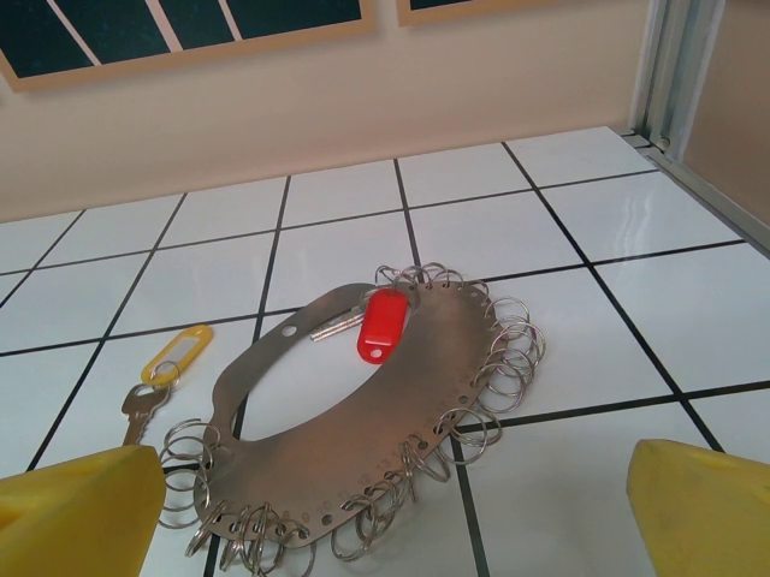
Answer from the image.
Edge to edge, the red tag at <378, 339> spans 2.2 cm.
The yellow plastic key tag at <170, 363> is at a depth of 26.4 cm.
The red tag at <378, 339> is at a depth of 25.2 cm.
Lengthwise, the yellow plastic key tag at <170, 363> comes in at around 4.6 cm.
